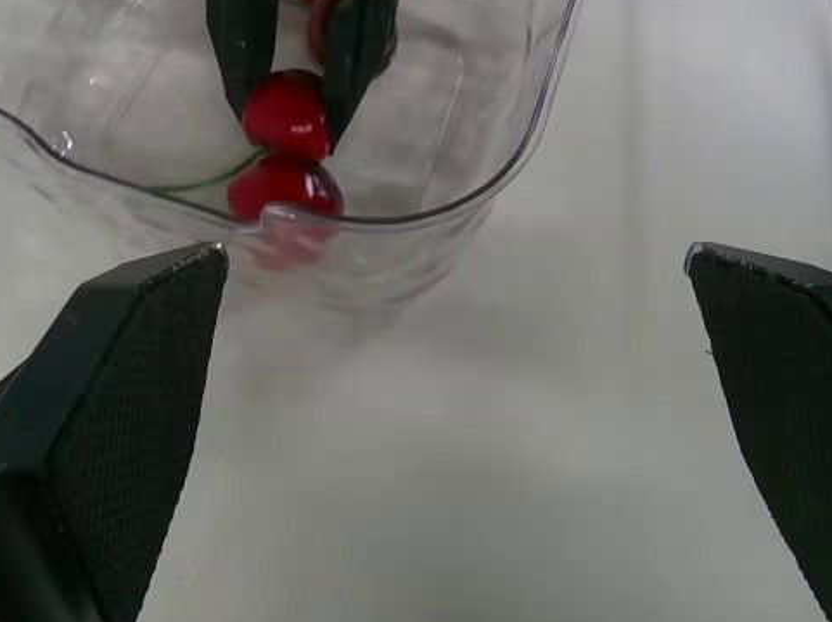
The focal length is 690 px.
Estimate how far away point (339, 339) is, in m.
0.19
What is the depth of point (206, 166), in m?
0.22
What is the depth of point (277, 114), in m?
0.21
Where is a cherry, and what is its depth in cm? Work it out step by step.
Position in the image: (284, 111)
Edges: (243, 116), (324, 116)
Apparent size = 324 - 243 = 81 px
Actual size ~ 2.6 cm
Distance = focal length * actual size / apparent size = 690 * 2.6 / 81 = 22.1 cm
